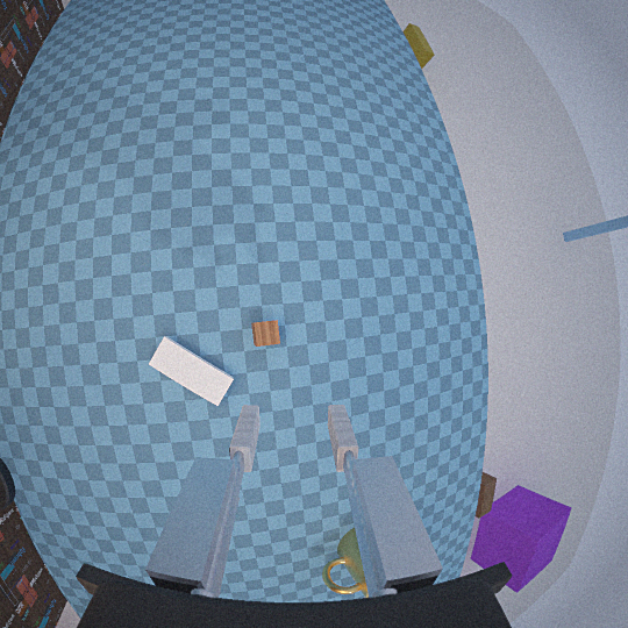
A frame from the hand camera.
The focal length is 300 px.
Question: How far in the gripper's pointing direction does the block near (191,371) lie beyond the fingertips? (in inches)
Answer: 5.3 in

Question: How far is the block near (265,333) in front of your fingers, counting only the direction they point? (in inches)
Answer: 6.1 in

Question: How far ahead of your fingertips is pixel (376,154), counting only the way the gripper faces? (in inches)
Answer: 10.5 in

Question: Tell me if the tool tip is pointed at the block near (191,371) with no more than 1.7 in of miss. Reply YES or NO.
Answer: NO

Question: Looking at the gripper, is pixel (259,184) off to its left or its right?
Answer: Left

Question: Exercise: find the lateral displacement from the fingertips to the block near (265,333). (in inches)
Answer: 1.0 in left

